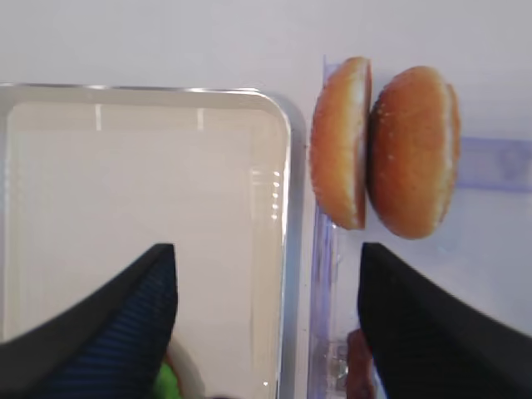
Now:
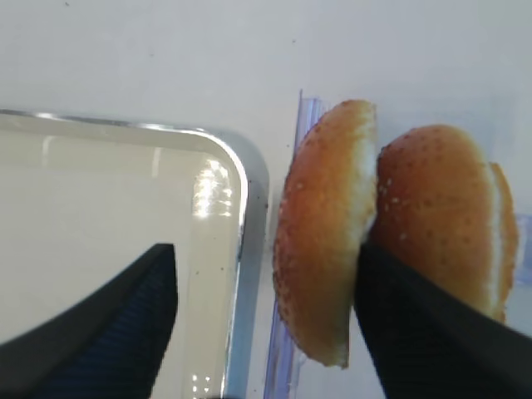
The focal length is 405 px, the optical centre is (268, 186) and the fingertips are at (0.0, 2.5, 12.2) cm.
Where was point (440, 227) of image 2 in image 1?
[412, 123]
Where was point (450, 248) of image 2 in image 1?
[418, 134]
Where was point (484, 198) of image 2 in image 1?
[438, 103]
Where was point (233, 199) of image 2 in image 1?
[281, 143]
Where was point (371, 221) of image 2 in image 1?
[361, 128]
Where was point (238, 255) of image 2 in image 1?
[287, 182]
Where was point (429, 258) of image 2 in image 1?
[406, 143]
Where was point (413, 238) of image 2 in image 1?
[397, 134]
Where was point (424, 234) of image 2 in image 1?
[403, 130]
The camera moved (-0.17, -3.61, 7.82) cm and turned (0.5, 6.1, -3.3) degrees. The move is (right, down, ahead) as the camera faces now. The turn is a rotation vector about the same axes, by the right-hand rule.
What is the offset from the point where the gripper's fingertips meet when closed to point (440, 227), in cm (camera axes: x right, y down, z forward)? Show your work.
In image 1: (412, 123)
Lens distortion: small
Without the rotation = (412, 123) rotated by (-0.5, -6.1, 3.3) degrees = (368, 135)
Shift in y = 135 − 227 = -92 px
Pixels from centre = 135 − 186 = -51 px
Depth = (focal length × move down − pixels from centre × move ahead) ÷ shift = (405 × (-3.61) − (-51) × 7.82) ÷ (-92) = (-1462.05 − (-398.82)) ÷ (-92) = -1063.23 ÷ (-92) = 11.6 cm
Right of the camera = (x − centre x) × depth ÷ focal length = (440 − 268) × 11.6 ÷ 405 = 4.9 cm
Down from the camera = (y − centre y) × depth ÷ focal length = (227 − 186) × 11.6 ÷ 405 = 1.2 cm
From the fingertips = (right, down, depth) − fingertips = (4.9, 1.2, 11.6) − (0.0, 2.5, 12.2) = (4.9, -1.3, -0.6) cm
If I closed now, would that point be between the fingertips? maybe
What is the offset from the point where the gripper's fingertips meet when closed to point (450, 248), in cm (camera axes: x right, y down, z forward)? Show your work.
In image 1: (418, 134)
Lens distortion: small
Without the rotation = (418, 134) rotated by (-0.5, -6.1, 3.3) degrees = (373, 146)
Shift in y = 146 − 248 = -102 px
Pixels from centre = 146 − 186 = -40 px
Depth = (focal length × move down − pixels from centre × move ahead) ÷ shift = (405 × (-3.61) − (-40) × 7.82) ÷ (-102) = (-1462.05 − (-312.8)) ÷ (-102) = -1149.25 ÷ (-102) = 11.3 cm
Right of the camera = (x − centre x) × depth ÷ focal length = (450 − 268) × 11.3 ÷ 405 = 5.1 cm
Down from the camera = (y − centre y) × depth ÷ focal length = (248 − 186) × 11.3 ÷ 405 = 1.7 cm
From the fingertips = (right, down, depth) − fingertips = (5.1, 1.7, 11.3) − (0.0, 2.5, 12.2) = (5.1, -0.8, -0.9) cm
If I closed now, would that point be between the fingertips? no
